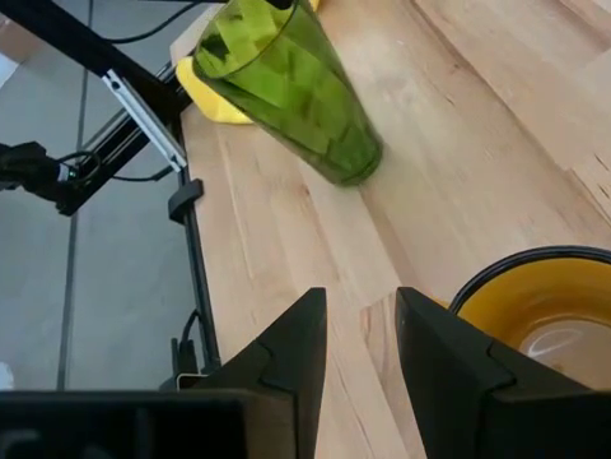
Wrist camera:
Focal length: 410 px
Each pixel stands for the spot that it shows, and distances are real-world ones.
<question>Between the spot at pixel [581, 91] and the spot at pixel [329, 74], how far is it?</question>
<answer>about 184mm</answer>
<question>Between the spot at pixel [29, 232] and the spot at pixel [465, 259], how far is it?</question>
<answer>about 3347mm</answer>
<question>Between the spot at pixel [215, 348] and the spot at pixel [199, 128], how far is it?</question>
<answer>about 310mm</answer>
<question>How much distance separates the camera from the spot at pixel [329, 74]?</question>
<answer>about 304mm</answer>
<question>From where the camera sits, does the spot at pixel [581, 91] lie nearer than the spot at pixel [29, 232]?</question>
<answer>yes</answer>
<question>Give me the range from the camera to the spot at pixel [465, 259].</question>
<answer>about 296mm</answer>
<question>If I'm looking through this camera, how far away is the spot at pixel [331, 55]?</question>
<answer>about 308mm</answer>
